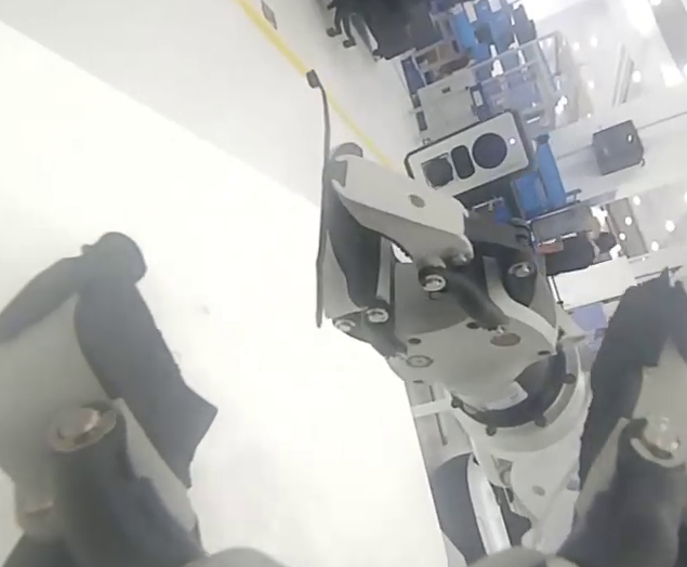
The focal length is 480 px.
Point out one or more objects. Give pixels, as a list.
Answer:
- zip tie (326, 124)

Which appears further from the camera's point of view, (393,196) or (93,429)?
(393,196)

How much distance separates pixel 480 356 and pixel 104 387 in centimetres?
14.9

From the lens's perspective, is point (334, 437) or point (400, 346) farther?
point (334, 437)

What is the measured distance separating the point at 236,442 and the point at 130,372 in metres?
0.339

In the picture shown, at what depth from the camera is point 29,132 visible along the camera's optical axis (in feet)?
1.098

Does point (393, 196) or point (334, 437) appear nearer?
point (393, 196)

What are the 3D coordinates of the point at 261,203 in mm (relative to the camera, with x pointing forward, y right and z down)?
(569, -91, -93)

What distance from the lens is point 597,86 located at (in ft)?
19.654

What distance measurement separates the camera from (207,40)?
2.056 metres

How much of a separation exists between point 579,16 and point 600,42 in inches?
17.74

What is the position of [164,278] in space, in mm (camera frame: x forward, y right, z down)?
(398, -138, -5)

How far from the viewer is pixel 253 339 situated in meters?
0.476

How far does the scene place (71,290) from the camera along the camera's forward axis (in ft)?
0.329

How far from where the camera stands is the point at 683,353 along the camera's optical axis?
9.6 cm

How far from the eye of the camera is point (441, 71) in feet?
18.743

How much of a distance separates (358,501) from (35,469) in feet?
1.697

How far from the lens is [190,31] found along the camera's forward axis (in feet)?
6.424
